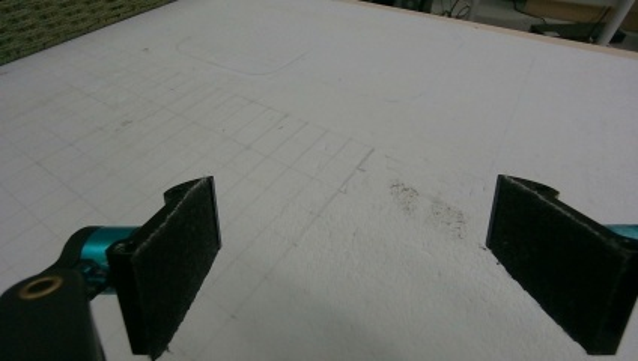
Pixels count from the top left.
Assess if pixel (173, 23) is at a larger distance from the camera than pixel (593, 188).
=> yep
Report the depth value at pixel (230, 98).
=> 28.7 cm
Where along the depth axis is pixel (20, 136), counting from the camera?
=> 25.6 cm
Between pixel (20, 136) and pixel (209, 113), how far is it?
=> 14.7 cm
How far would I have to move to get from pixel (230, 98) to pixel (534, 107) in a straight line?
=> 25.5 cm
